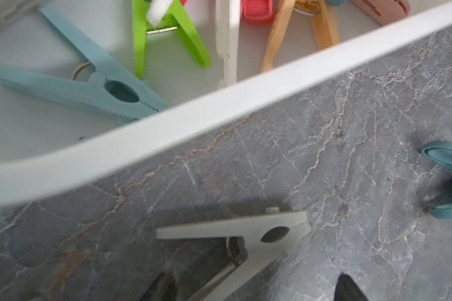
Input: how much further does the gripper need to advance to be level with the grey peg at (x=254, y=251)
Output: 0.013 m.
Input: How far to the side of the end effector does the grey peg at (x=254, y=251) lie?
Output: Right by 0.001 m.
